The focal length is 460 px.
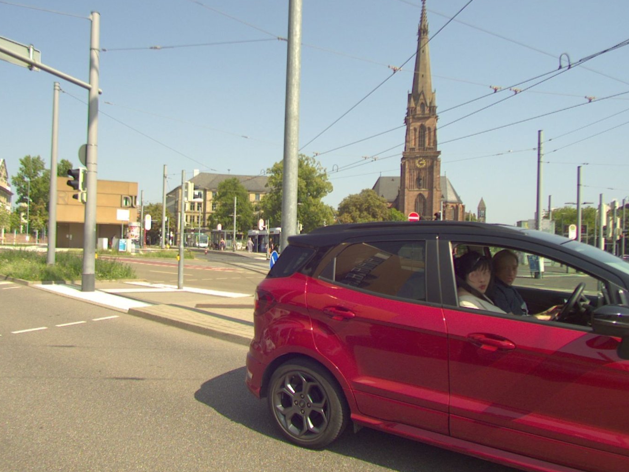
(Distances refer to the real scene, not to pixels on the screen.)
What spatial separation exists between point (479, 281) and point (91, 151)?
1061 cm

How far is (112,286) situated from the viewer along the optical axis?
14.1 metres

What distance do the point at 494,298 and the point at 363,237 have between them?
4.76ft

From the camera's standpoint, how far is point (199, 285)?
15780 mm

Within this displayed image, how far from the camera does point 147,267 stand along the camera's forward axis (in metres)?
25.1

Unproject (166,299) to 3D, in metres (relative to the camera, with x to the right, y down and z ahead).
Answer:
(-3.66, 1.51, 11.07)

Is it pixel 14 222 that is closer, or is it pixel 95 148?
pixel 95 148

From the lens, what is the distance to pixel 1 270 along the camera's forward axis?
14393mm

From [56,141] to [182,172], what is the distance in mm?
6979

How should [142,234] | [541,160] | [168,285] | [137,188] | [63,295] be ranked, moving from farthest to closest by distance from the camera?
1. [137,188]
2. [142,234]
3. [541,160]
4. [168,285]
5. [63,295]

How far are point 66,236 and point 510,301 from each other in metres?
55.5

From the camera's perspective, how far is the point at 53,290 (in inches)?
461

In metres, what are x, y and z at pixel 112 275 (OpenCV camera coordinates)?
(-7.09, 1.36, 15.50)

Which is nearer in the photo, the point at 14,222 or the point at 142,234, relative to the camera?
the point at 142,234

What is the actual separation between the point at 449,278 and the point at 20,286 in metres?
12.9

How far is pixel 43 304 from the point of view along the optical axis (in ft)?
30.8

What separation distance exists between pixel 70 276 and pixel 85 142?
486 centimetres

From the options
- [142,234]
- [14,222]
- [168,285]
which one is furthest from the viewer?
[14,222]

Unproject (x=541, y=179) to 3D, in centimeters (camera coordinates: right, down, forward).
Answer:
(1194, -293, 2609)

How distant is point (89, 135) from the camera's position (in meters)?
11.5

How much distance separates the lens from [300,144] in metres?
6.77

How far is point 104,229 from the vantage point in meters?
52.5

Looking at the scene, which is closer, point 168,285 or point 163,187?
point 168,285
